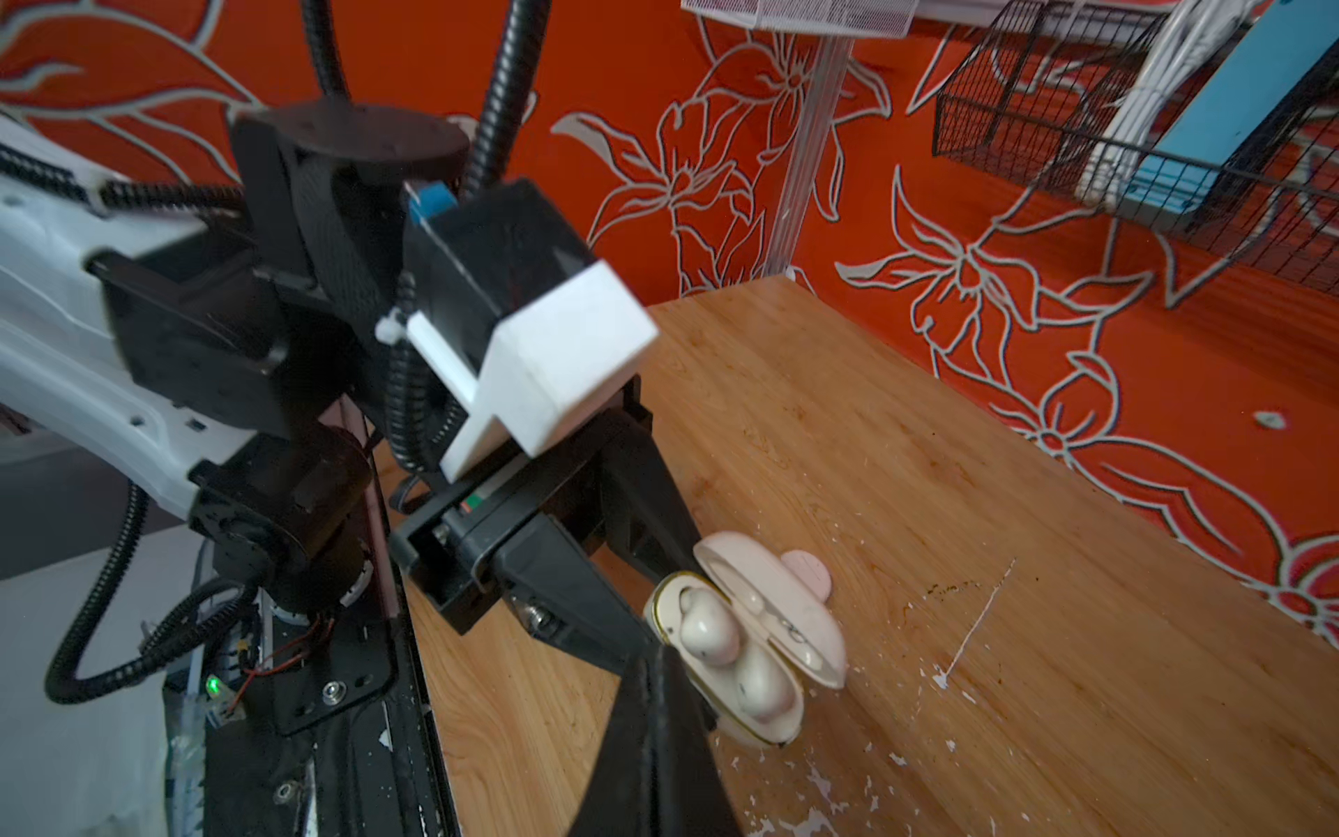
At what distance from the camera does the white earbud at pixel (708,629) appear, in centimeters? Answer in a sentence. The white earbud at pixel (708,629) appears at a camera distance of 13.0 centimeters.
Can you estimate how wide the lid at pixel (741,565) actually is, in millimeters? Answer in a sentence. The lid at pixel (741,565) has a width of 18 millimeters.
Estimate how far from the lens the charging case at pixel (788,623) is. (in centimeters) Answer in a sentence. The camera is separated from the charging case at pixel (788,623) by 13.8 centimeters.
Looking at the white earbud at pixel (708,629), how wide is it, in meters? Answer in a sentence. The width of the white earbud at pixel (708,629) is 0.017 meters.
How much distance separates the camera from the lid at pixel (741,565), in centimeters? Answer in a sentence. The distance from the camera to the lid at pixel (741,565) is 14.2 centimeters.
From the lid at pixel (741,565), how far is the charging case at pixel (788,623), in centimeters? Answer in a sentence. The estimated distance from the charging case at pixel (788,623) to the lid at pixel (741,565) is 2.0 centimeters.
